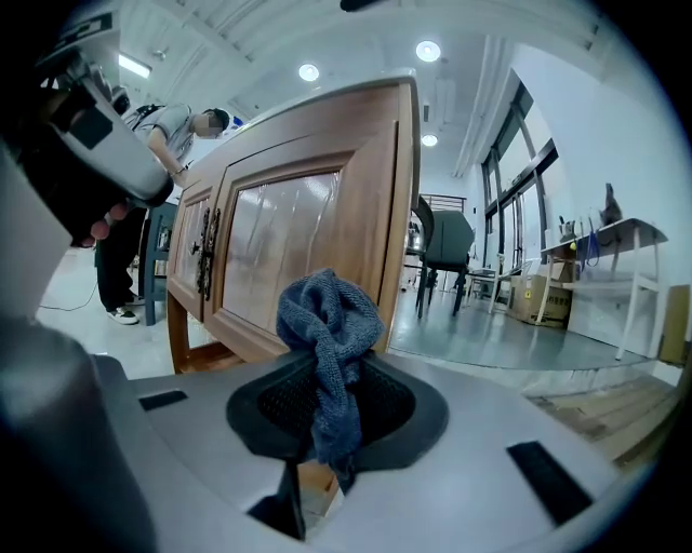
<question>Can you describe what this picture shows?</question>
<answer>A gripper holds a bunched blue cloth in front of a wooden cabinet in a bright room, with a person leaning over on the left and chairs, a desk and tall windows on the right.</answer>
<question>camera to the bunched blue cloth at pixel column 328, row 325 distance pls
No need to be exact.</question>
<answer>about 9 cm</answer>
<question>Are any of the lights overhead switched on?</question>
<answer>Yes, several are on.</answer>
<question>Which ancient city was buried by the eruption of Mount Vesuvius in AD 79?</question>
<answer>Pompeii.</answer>
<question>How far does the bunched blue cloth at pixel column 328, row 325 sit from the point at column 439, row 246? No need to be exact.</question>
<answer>about 137 cm</answer>
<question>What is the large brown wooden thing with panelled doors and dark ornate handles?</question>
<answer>A wooden cabinet.</answer>
